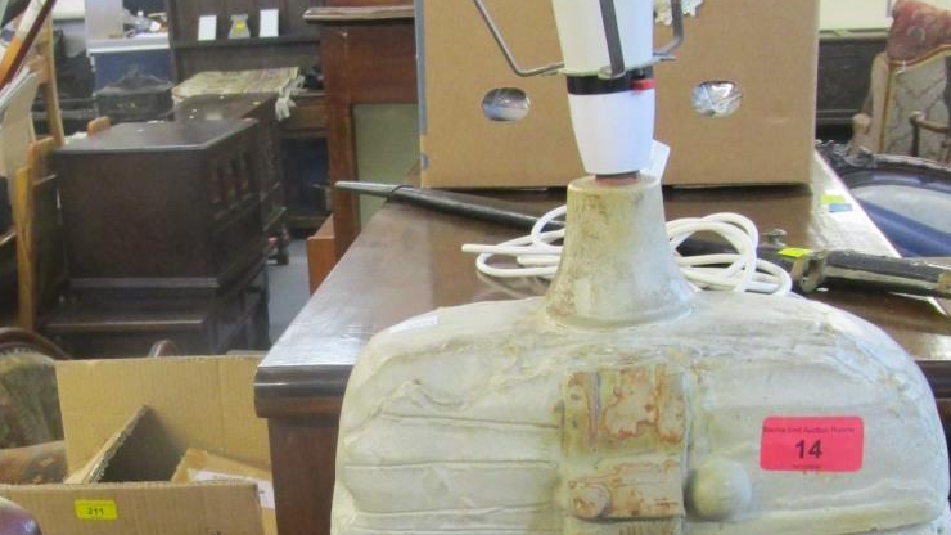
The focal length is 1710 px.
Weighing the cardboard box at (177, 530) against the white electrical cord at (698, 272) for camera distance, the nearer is the white electrical cord.
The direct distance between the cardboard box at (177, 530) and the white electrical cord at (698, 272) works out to 59.2 cm.
